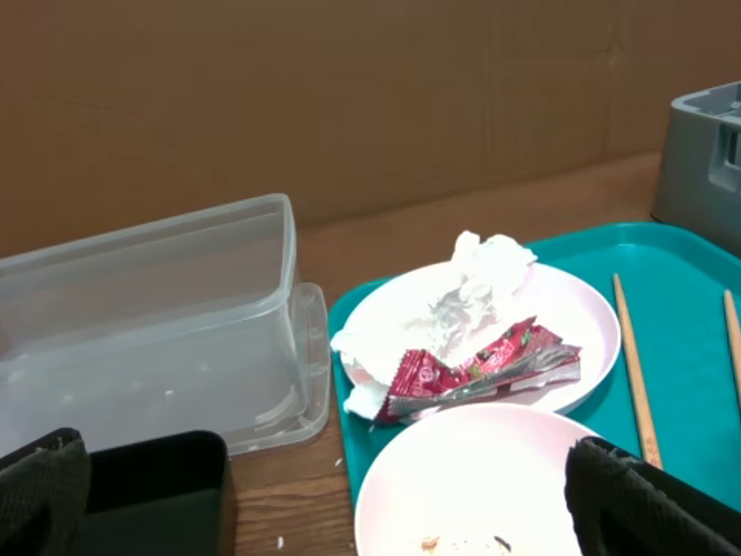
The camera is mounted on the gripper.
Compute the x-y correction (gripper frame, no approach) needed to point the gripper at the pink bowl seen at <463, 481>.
right by 69 millimeters / down by 132 millimeters
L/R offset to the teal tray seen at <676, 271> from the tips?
right by 268 millimeters
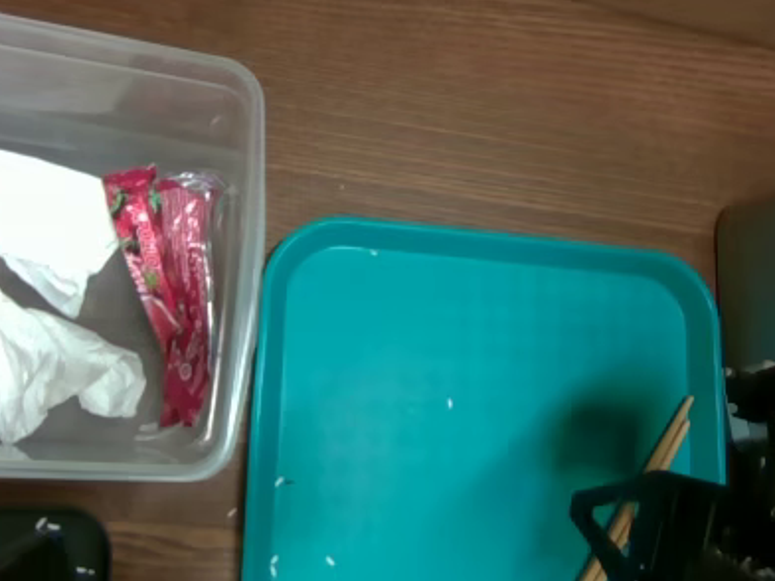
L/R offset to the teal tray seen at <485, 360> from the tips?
right by 63 millimeters
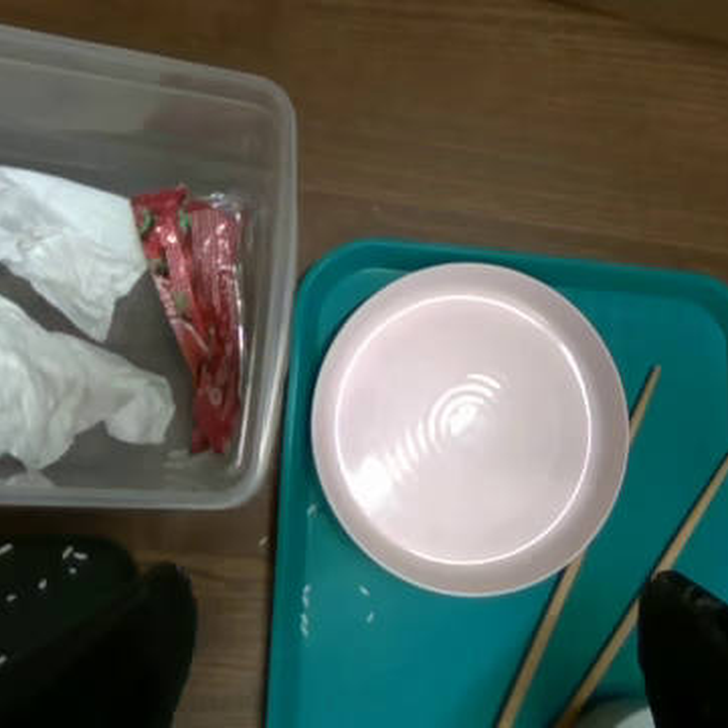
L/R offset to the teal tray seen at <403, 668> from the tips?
left by 9 millimeters
